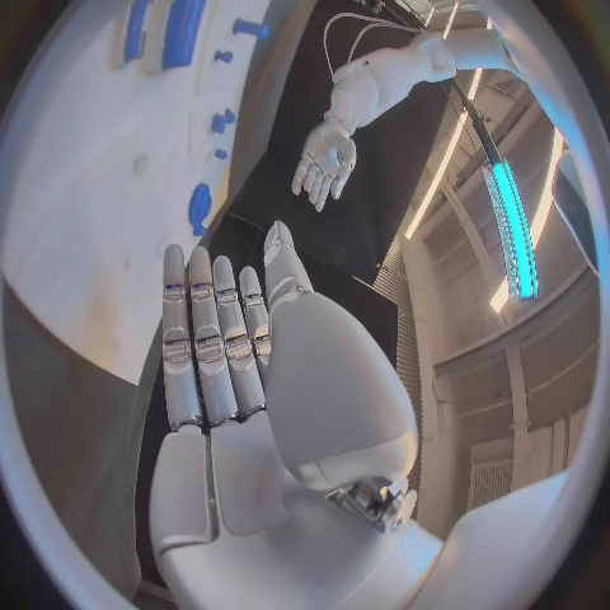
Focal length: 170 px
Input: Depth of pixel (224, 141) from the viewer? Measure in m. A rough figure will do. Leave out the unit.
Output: 0.25
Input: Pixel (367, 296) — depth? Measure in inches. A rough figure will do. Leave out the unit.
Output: 42
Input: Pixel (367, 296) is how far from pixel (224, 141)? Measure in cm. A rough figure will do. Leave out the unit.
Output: 103
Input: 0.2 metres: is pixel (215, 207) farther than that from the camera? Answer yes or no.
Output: Yes.
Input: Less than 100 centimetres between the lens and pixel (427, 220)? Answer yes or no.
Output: No.
